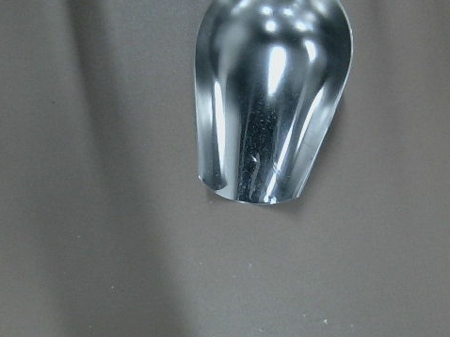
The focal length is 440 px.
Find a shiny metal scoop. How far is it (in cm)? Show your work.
Location: (272, 65)
Edges: (196, 91), (342, 91)
Size in pixels = 342 − 196 = 146 px
Physical size ≈ 9.2 cm
Distance = focal length × physical size / size in pixels = 440 × 9.2 / 146 = 27.7 cm
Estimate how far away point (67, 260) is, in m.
0.313
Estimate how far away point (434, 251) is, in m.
0.310
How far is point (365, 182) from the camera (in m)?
0.307
